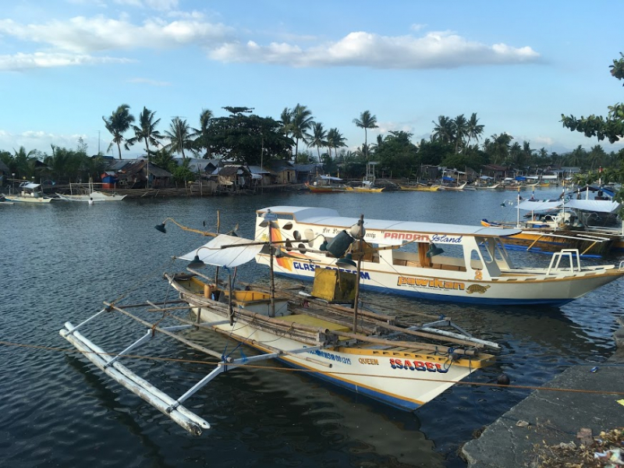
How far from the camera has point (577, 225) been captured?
107 ft

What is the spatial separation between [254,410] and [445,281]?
10.7 m

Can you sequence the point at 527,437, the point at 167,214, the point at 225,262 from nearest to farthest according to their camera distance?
the point at 527,437, the point at 225,262, the point at 167,214

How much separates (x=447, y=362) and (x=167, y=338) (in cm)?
986

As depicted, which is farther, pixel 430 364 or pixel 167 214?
pixel 167 214

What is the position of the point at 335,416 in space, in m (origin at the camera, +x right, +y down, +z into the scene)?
(0.55, 4.20, 10.72)

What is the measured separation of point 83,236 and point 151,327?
26.5 metres

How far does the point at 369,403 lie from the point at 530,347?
6779 mm

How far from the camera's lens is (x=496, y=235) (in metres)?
18.1

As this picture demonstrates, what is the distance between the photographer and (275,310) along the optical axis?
1433 cm

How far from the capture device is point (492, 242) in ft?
61.9

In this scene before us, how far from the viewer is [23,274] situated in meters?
24.2

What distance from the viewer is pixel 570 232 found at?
30750 millimetres

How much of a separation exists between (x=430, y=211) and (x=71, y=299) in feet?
153

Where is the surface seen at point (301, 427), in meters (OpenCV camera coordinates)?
(-0.24, 4.32, 10.45)

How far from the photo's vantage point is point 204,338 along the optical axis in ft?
50.6

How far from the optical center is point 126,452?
9.61m

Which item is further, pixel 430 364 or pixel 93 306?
pixel 93 306

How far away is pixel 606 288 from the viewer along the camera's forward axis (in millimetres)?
21688

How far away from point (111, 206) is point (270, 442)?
56.8 m

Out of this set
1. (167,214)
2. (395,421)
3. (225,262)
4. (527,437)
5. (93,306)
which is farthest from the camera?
(167,214)

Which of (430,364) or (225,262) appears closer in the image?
(430,364)

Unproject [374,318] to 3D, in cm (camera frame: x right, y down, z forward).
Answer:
(172, 232, 1279)
